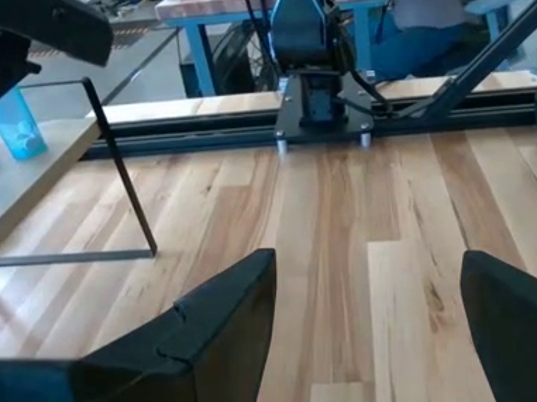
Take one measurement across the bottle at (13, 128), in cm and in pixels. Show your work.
Actual size ≈ 2.3 cm
Edges: (2, 136), (33, 117)
Size in pixels = √((33 - 2)² + (136 - 117)²) = 36 px
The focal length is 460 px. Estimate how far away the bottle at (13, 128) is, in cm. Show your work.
Distance from the camera = focal length × actual size / size in pixels = 460 × 2.3 / 36 = 29.4 cm
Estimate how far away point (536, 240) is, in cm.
40.3
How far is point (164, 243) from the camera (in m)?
0.45
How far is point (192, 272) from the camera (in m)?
0.41
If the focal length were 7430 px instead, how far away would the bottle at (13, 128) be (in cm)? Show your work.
Distance from the camera = focal length × actual size / size in pixels = 7430 × 2.3 / 36 = 474.7 cm
